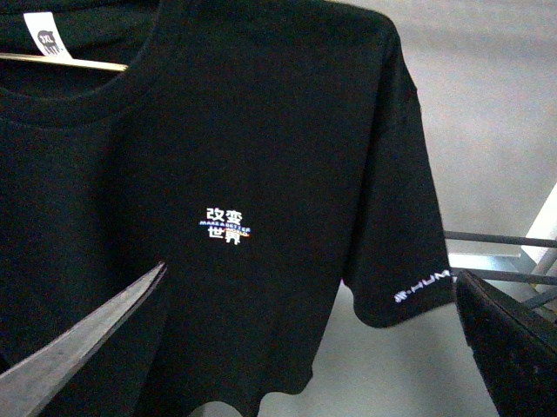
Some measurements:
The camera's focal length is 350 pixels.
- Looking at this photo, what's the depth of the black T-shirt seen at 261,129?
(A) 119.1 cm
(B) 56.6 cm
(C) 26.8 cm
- (C)
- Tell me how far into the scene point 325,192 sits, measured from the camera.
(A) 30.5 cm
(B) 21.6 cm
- (A)
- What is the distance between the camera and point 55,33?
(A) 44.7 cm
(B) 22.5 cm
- (B)
